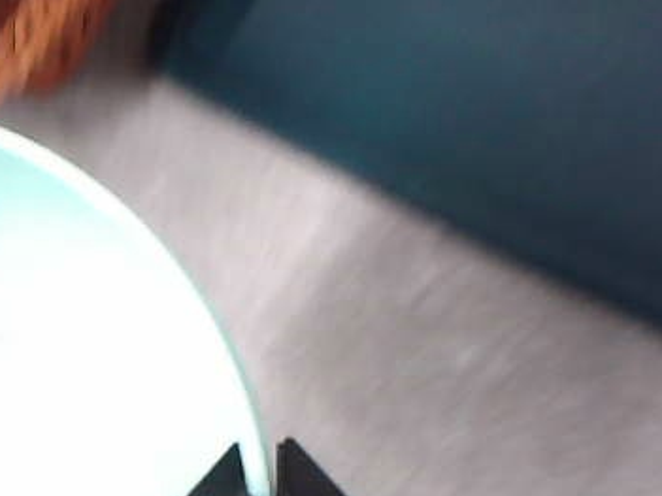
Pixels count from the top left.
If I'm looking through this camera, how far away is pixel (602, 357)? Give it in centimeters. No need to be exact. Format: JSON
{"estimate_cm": 28}

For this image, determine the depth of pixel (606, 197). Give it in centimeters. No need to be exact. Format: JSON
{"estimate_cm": 30}

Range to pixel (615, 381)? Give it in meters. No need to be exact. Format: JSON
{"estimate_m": 0.28}

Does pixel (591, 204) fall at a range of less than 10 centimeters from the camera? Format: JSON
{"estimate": false}

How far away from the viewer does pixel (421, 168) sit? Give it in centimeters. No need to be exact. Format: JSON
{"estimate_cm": 31}

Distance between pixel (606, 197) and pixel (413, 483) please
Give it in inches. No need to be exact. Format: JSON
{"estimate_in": 5}

